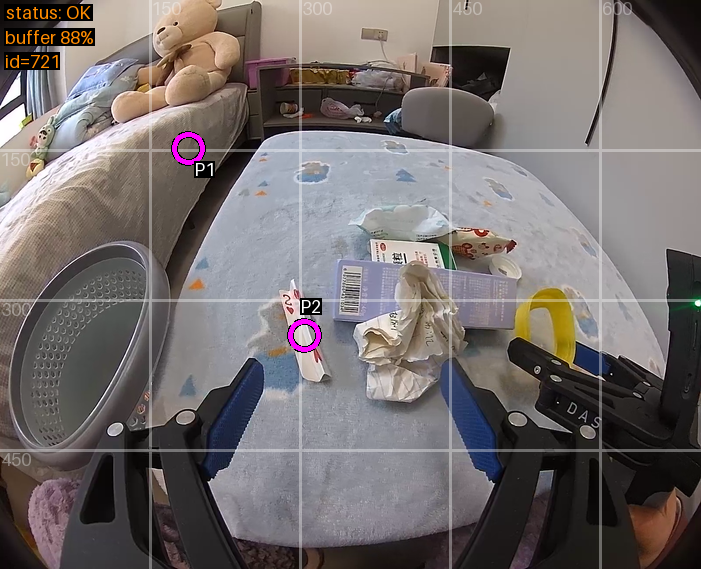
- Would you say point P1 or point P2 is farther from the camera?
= point P1
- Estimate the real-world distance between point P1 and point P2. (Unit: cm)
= 96.6
